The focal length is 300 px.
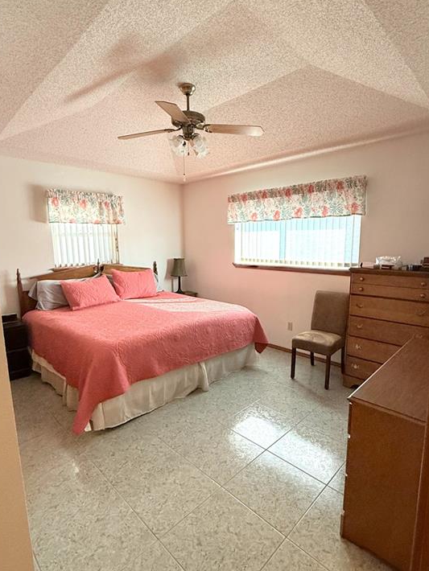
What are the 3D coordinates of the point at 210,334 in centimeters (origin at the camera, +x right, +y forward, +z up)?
(-4, 287, -47)

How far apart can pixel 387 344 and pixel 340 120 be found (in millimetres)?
2082

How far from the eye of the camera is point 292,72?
7.38ft

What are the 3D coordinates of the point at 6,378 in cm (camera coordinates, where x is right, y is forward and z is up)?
(-51, 73, -23)

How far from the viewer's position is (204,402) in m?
2.65

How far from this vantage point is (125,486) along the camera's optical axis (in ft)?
5.75

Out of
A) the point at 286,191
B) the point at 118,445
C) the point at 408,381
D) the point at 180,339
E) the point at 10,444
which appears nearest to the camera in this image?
the point at 10,444

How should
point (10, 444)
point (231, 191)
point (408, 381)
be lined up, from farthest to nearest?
point (231, 191) → point (408, 381) → point (10, 444)

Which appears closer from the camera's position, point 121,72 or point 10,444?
point 10,444

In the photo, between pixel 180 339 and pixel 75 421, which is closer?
pixel 75 421

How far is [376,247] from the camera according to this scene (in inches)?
121

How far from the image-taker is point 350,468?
1.35 m

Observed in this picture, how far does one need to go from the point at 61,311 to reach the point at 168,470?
2.20 metres

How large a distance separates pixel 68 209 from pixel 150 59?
2305 mm

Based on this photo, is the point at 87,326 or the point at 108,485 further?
the point at 87,326

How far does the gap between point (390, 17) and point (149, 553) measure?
2.94 meters

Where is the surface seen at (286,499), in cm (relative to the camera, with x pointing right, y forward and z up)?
(41, 164, -120)

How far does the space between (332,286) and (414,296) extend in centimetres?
104

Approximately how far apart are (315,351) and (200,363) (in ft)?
3.73

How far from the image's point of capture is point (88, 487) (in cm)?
175

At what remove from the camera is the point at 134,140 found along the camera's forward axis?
3.44 metres

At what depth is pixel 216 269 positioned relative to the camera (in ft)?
15.5

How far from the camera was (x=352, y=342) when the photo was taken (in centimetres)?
280
